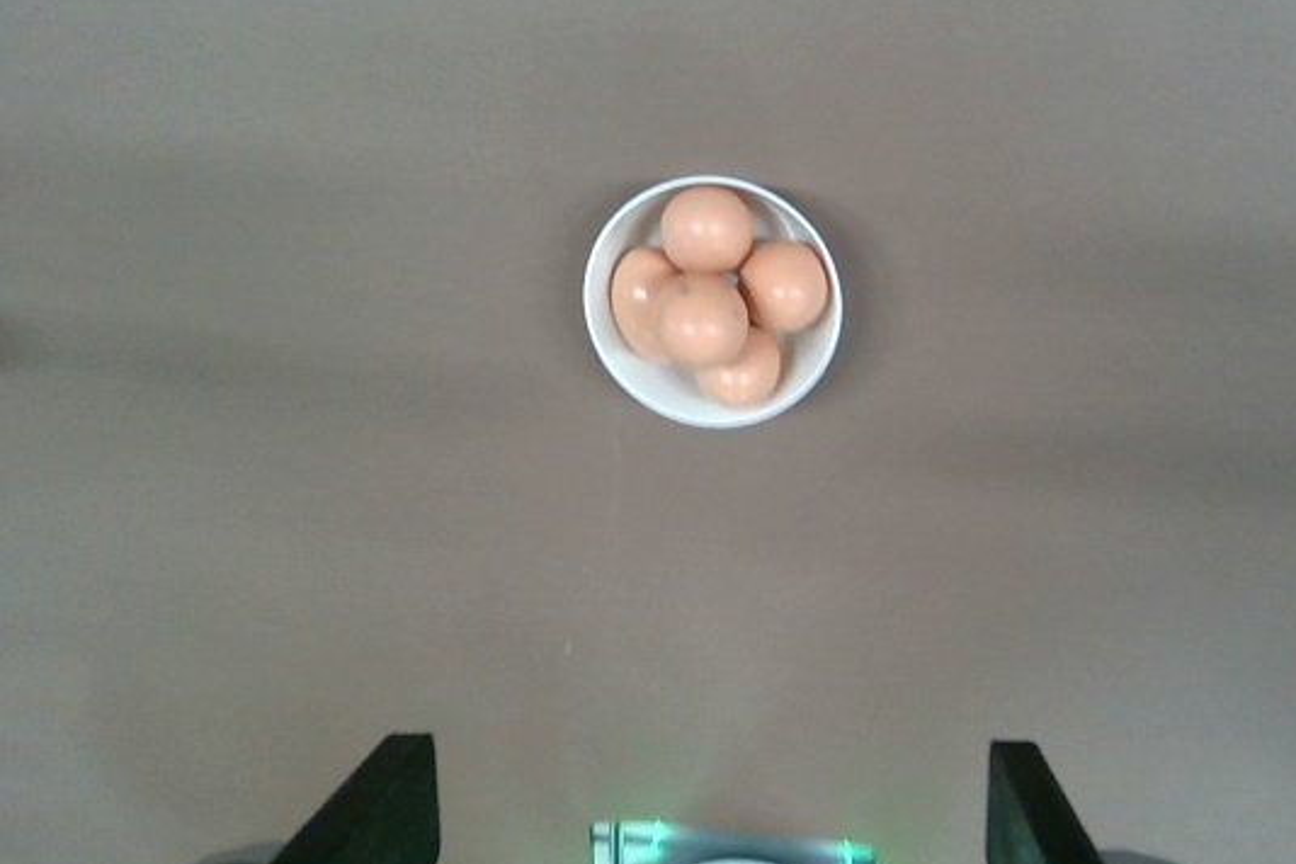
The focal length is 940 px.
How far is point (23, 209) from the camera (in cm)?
47.8
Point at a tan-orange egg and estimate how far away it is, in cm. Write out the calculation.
Pixel: (705, 319)
Edges: (656, 321), (748, 321)
Span in the image = 748 - 656 = 92 px
Physical span ≈ 4.2 cm
Depth = focal length × physical span / span in the image = 940 × 4.2 / 92 = 42.9 cm
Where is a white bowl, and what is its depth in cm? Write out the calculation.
Pixel: (666, 389)
Edges: (583, 300), (840, 300)
Span in the image = 840 - 583 = 257 px
Physical span ≈ 12.0 cm
Depth = focal length × physical span / span in the image = 940 × 12.0 / 257 = 43.9 cm
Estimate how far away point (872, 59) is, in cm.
42.4
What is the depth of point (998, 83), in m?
0.42
